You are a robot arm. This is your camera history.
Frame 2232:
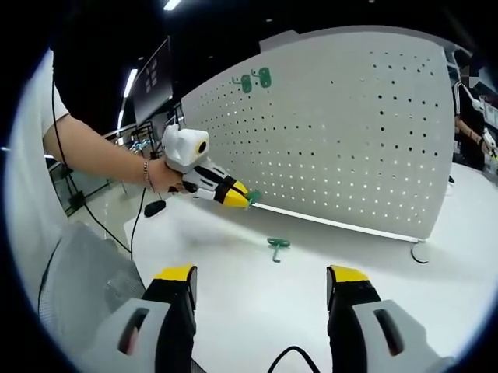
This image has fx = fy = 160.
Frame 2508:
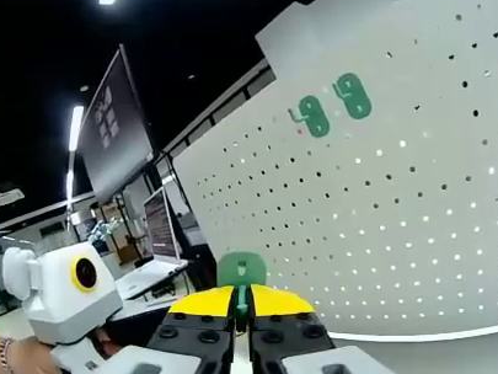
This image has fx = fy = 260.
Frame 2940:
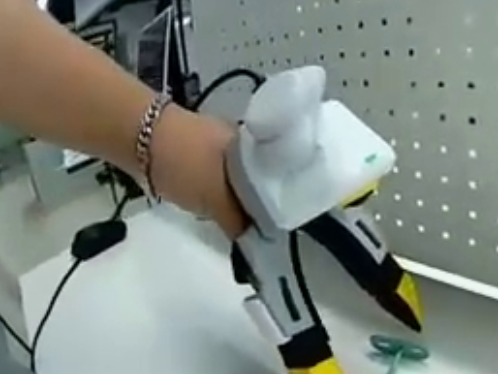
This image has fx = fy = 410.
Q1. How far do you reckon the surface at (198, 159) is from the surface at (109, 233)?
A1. 16.8in

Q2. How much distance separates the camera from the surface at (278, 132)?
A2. 7.5in

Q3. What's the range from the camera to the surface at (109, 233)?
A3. 24.2in

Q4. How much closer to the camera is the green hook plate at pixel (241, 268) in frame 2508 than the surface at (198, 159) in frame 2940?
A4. 4.4in

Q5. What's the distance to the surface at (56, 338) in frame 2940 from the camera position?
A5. 16.1in

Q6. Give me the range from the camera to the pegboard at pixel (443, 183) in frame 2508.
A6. 7.5in

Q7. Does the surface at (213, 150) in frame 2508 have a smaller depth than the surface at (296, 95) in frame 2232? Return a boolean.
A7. False

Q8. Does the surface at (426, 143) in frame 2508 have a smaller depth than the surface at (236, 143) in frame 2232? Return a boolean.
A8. True

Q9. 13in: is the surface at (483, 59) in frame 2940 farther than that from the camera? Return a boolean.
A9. False

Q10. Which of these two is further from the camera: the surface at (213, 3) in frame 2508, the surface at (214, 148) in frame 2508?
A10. The surface at (213, 3) in frame 2508

